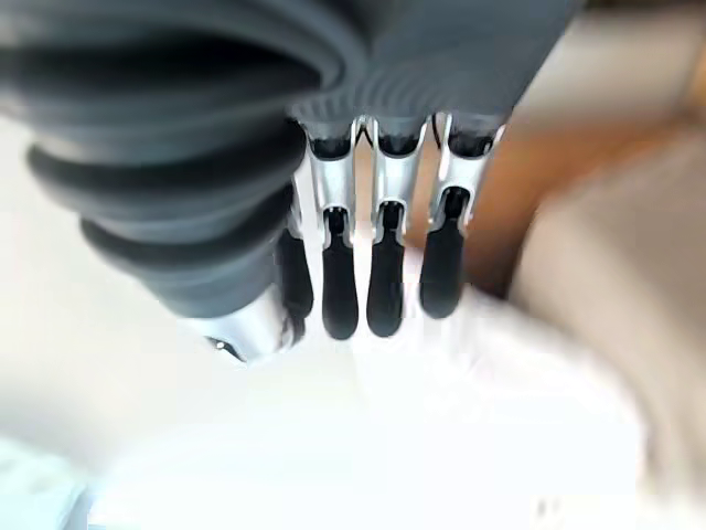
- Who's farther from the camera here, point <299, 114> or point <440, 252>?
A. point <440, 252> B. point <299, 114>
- A
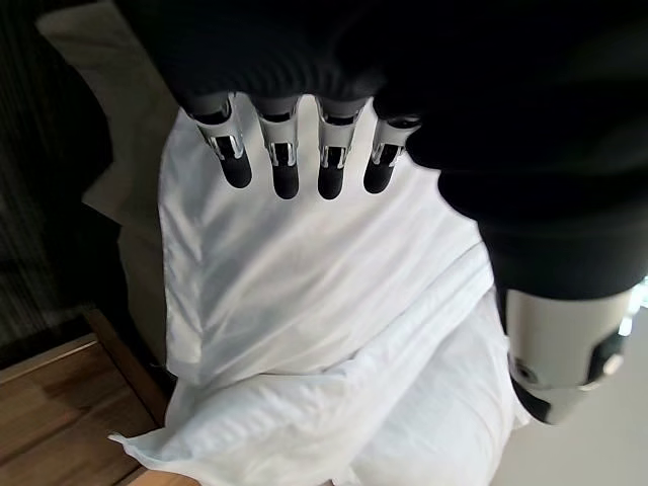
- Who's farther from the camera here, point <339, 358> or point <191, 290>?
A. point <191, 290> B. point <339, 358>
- B
